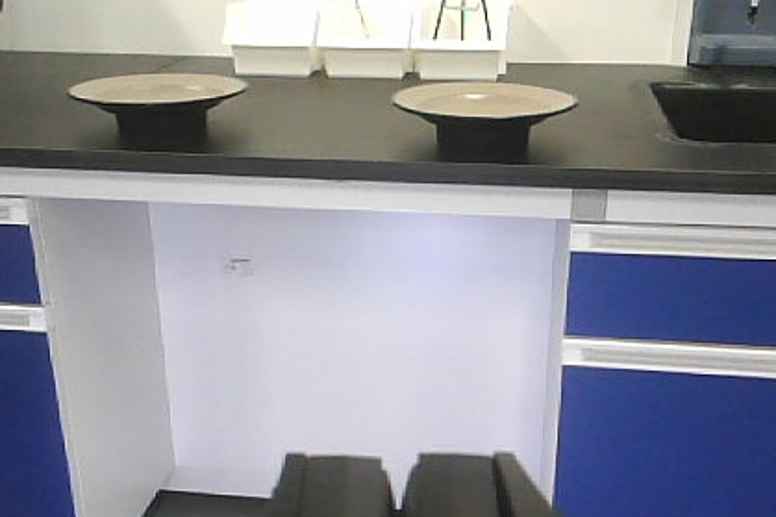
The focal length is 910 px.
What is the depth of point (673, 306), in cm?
106.9
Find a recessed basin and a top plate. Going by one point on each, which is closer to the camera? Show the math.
Recessed basin: at (728, 113), depth ≈ 147.5 cm
Top plate: at (156, 86), depth ≈ 124.5 cm
Comparison: 124.5 < 147.5
Answer: top plate
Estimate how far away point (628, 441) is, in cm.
113.8
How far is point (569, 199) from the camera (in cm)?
103.1
